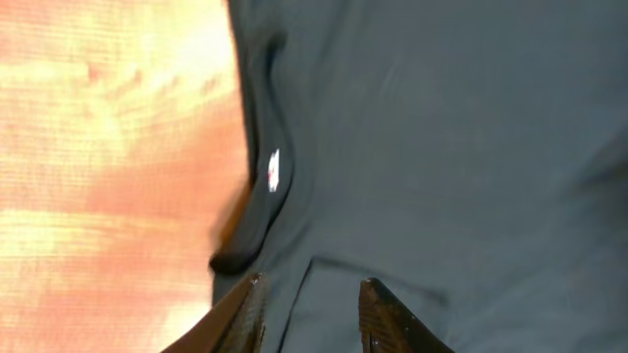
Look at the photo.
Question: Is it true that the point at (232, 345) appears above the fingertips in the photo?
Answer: No.

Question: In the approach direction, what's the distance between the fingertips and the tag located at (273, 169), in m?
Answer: The approach depth from the fingertips to the tag located at (273, 169) is about 0.182 m.

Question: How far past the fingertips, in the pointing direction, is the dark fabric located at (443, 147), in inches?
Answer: Only counting the approach direction, the dark fabric located at (443, 147) is forward of the fingertip plane by 8.2 in.

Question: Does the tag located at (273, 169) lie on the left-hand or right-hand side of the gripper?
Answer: The tag located at (273, 169) lies to the gripper's left.

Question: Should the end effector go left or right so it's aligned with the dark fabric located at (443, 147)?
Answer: The dark fabric located at (443, 147) lies to the gripper's right.

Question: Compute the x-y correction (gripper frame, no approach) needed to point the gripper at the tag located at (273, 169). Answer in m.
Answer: The sideways and vertical offset from the gripper's axis to the tag located at (273, 169) is 0.036 m left and 0.044 m down.

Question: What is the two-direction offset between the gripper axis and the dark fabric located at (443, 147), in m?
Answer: The alignment correction needed for the dark fabric located at (443, 147) in the gripper's own frame is 0.119 m right and 0.034 m down.

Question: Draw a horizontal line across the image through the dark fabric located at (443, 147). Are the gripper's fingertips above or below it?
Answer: In the image, the gripper's fingertips are below the dark fabric located at (443, 147).

